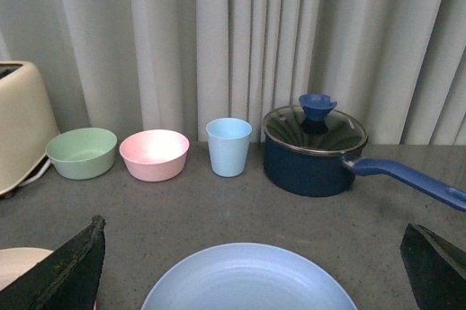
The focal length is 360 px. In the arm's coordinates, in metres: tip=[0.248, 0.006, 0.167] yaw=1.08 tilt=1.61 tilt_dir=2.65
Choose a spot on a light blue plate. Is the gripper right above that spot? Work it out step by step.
Light blue plate: at (252, 304)
Where the gripper would land: below the image
Error right in the image ≈ 0.019 m
Error up in the image ≈ 0.191 m
Image right, in the arm's axes = (cos(yaw), sin(yaw)) = (cos(1.08), sin(1.08)) = (0.471, 0.882)
Image up, in the arm's axes = (-sin(yaw), cos(yaw)) = (-0.882, 0.471)
Move = error right × image right + error up × image up = 0.019 × (0.471, 0.882) + 0.191 × (-0.882, 0.471) = (-0.160, 0.107) m
Target = tip + move = (0.248, 0.006) + (-0.160, 0.107) = (0.088, 0.113) m
Distance to move = √((-0.160)² + 0.107²) = 0.192 m
Lined up (within 0.02 m)? 0.192 ≥ 0.02, so no
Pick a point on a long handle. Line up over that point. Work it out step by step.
Long handle: at (442, 191)
Where the gripper would land: below the image
Error right in the image ≈ 0.252 m
Error up in the image ≈ 0.278 m
Image right, in the arm's axes = (cos(yaw), sin(yaw)) = (cos(1.08), sin(1.08)) = (0.471, 0.882)
Image up, in the arm's axes = (-sin(yaw), cos(yaw)) = (-0.882, 0.471)
Move = error right × image right + error up × image up = 0.252 × (0.471, 0.882) + 0.278 × (-0.882, 0.471) = (-0.127, 0.353) m
Target = tip + move = (0.248, 0.006) + (-0.127, 0.353) = (0.121, 0.359) m
Distance to move = √((-0.127)² + 0.353²) = 0.375 m
Lined up before the move (within 0.02 m)? 0.375 ≥ 0.02, so no
